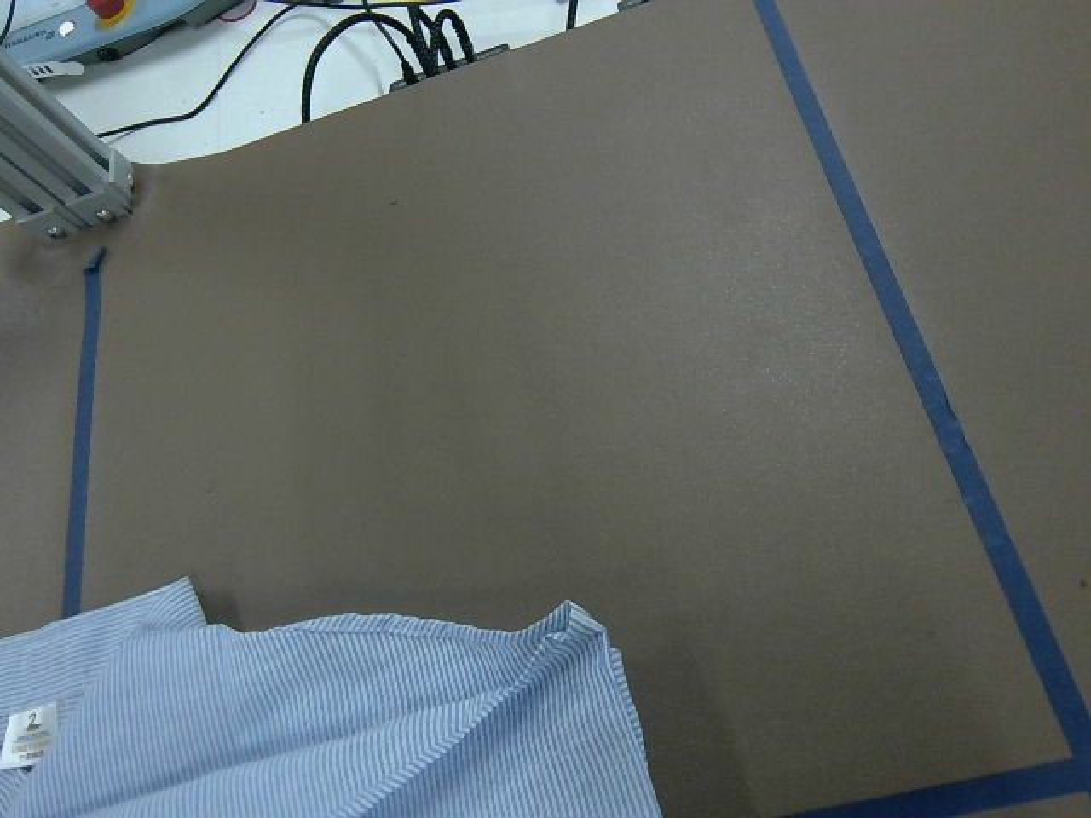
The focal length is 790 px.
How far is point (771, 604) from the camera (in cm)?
29.9
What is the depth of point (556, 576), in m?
0.322
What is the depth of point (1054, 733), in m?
0.261
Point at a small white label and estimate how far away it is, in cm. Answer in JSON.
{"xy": [31, 728], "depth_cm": 35.2}
